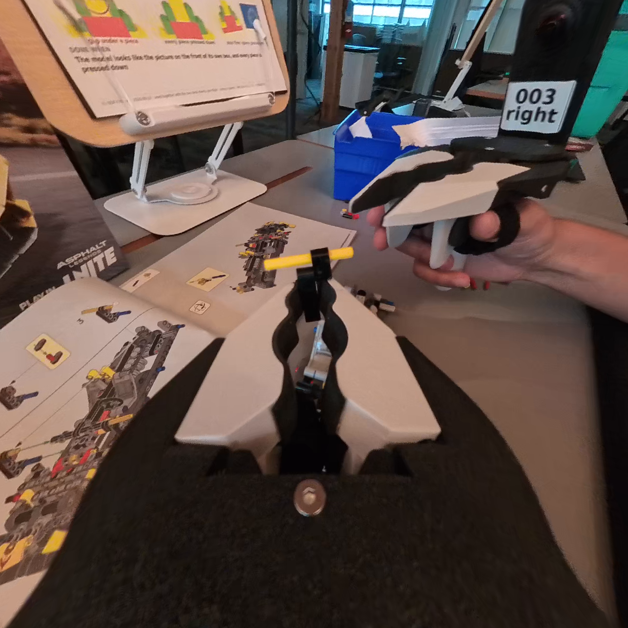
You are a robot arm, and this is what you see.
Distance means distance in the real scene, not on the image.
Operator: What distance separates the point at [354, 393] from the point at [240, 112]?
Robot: roughly 411mm
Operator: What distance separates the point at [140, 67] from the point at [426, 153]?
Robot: roughly 299mm
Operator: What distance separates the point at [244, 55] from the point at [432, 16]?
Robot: roughly 7307mm
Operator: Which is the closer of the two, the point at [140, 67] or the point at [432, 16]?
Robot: the point at [140, 67]
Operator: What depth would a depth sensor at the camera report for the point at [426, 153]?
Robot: roughly 194mm
